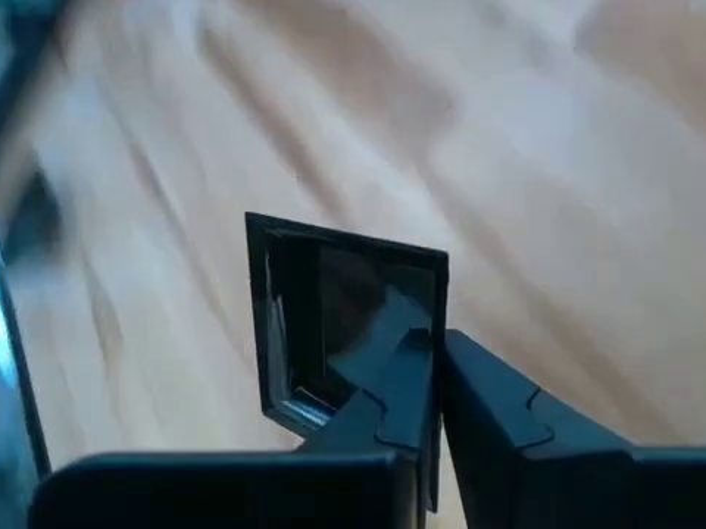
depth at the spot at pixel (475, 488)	0.074m.
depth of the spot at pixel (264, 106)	0.295m.
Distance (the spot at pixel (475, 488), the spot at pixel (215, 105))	0.308m.
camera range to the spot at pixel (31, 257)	0.466m.
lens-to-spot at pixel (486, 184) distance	0.200m.
